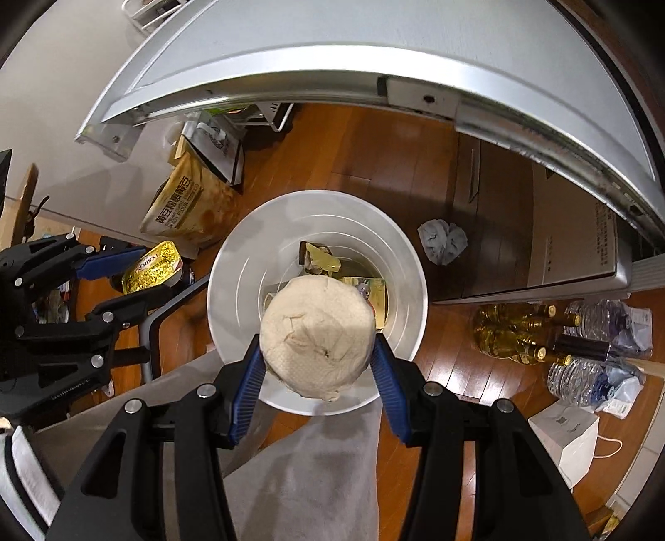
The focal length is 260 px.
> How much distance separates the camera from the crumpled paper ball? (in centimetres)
10.1 centimetres.
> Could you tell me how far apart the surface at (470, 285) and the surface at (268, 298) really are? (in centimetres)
Around 34.9 centimetres, point to point.
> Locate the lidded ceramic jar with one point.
I can't see the lidded ceramic jar here.
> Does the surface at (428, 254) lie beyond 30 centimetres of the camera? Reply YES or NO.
YES
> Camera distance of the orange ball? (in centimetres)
I can't answer that: there isn't an orange ball in the photo.
